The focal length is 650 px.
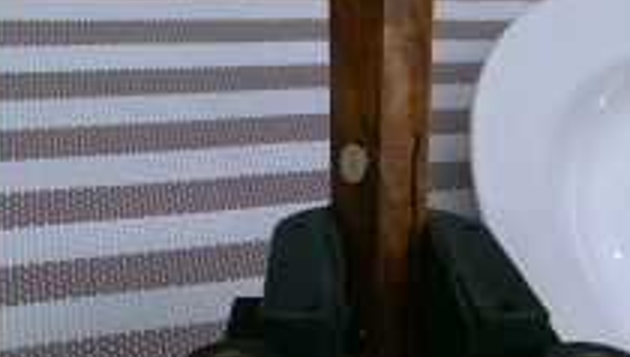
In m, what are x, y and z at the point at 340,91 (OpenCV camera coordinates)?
(0.004, -0.012, 0.096)

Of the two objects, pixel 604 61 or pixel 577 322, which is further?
pixel 604 61

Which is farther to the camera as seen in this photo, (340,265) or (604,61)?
(604,61)

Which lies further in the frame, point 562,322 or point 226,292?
point 226,292

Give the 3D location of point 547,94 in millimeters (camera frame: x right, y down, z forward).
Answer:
(72, -26, 203)

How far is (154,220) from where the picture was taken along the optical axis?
18.4 centimetres

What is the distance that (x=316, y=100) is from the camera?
0.223 m

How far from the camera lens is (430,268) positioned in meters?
0.093

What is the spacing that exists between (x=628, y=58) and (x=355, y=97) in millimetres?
168

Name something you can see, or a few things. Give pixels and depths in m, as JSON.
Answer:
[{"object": "knife", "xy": [379, 100], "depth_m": 0.092}]

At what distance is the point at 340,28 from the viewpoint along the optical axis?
0.094 meters

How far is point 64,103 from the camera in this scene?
202mm

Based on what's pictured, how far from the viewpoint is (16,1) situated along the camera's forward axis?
222 mm

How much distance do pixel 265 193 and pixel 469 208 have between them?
66 mm

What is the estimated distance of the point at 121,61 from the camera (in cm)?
21.6

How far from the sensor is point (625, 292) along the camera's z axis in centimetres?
19.1

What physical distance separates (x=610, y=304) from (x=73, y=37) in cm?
18.7

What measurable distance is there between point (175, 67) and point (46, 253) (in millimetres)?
78
